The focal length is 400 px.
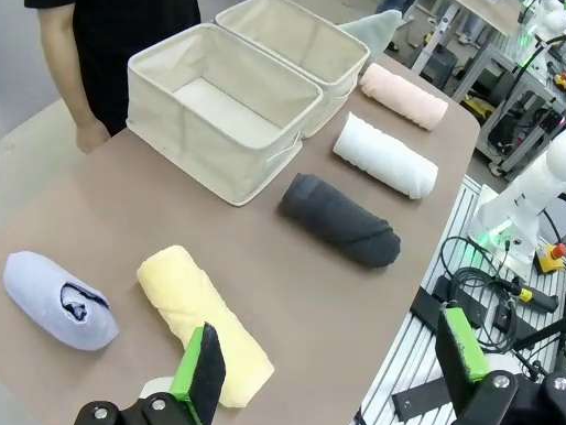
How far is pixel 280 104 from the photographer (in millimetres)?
357

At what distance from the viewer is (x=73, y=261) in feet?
0.847

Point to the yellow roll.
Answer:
(203,319)

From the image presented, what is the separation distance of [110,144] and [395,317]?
0.285m

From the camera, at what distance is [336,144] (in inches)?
15.11

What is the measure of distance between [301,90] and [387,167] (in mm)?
110

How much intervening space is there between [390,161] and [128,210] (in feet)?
0.783

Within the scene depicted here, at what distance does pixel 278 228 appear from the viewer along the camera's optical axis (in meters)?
0.325

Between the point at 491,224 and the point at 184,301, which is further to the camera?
the point at 491,224

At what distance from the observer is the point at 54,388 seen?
0.208 meters

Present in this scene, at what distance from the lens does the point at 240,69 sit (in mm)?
354

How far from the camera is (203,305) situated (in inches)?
9.93

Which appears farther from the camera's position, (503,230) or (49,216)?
(503,230)

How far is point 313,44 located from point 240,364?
323 mm

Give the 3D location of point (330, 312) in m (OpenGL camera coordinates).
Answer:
(0.036, -0.074, -0.289)

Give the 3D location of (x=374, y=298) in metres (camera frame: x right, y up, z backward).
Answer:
(0.073, -0.068, -0.307)

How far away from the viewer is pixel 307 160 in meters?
0.383
